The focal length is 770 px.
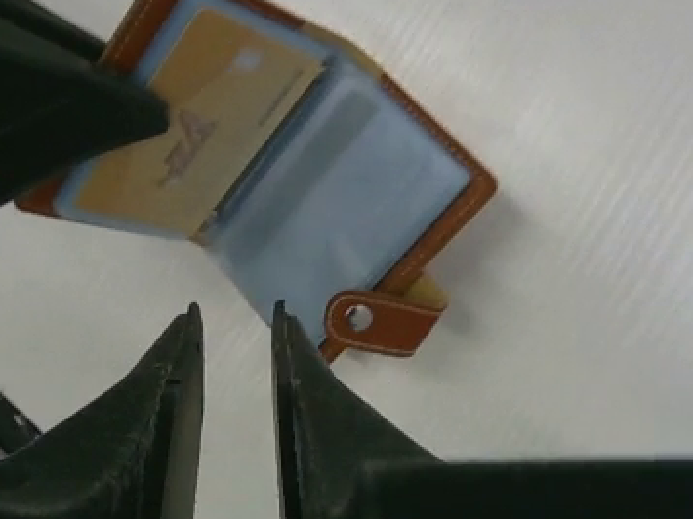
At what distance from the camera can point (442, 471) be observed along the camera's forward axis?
1.39 inches

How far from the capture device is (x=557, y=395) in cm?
29.8

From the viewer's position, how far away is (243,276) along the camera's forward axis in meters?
0.30

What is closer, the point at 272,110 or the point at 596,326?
the point at 272,110

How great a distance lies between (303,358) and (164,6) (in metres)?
0.14

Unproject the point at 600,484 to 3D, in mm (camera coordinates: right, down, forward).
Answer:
(11, 10, 35)

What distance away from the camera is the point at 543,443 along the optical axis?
0.30 metres

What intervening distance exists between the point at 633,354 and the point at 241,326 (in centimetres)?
15.7

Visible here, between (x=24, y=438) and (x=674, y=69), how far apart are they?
1.088 feet

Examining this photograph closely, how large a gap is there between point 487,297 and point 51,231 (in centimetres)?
21.2

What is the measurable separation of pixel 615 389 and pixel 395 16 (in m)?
0.17

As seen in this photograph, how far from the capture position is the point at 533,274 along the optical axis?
30.2 centimetres

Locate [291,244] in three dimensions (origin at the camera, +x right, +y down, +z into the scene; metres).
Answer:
(-0.021, -0.006, 0.287)

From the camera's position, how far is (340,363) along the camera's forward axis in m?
0.32

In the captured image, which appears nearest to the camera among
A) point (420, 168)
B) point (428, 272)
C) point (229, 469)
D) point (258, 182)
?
point (420, 168)

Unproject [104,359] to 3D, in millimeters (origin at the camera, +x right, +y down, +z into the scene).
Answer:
(-115, 48, 357)

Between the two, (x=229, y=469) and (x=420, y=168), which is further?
(x=229, y=469)

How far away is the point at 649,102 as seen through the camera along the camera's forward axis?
291 mm

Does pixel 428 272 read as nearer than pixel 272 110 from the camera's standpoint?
No

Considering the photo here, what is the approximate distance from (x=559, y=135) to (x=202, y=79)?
0.14 m

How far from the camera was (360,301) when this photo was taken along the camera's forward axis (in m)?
0.26

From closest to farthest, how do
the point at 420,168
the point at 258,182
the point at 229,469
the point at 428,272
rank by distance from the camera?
the point at 420,168
the point at 258,182
the point at 428,272
the point at 229,469

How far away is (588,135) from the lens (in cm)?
29.7
